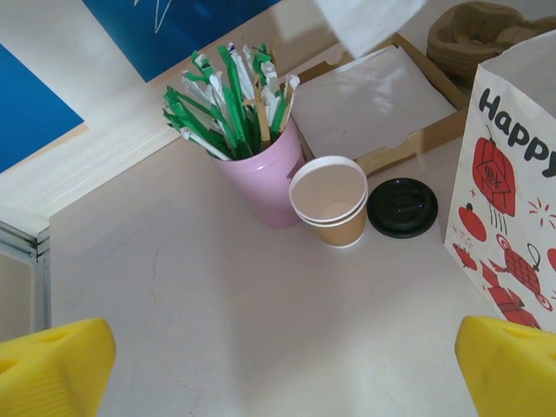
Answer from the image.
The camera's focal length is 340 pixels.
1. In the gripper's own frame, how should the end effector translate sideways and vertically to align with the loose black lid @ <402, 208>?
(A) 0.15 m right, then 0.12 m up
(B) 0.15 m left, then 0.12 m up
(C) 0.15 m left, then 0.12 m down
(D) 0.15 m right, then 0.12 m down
(D)
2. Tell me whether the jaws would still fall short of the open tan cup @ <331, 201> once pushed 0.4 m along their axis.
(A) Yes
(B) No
(B)
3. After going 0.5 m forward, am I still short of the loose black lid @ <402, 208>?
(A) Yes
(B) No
(B)
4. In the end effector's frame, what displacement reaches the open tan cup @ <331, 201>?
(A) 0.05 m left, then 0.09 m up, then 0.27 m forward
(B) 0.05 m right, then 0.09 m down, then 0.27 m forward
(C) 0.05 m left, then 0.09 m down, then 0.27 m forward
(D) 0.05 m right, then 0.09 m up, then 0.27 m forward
(B)
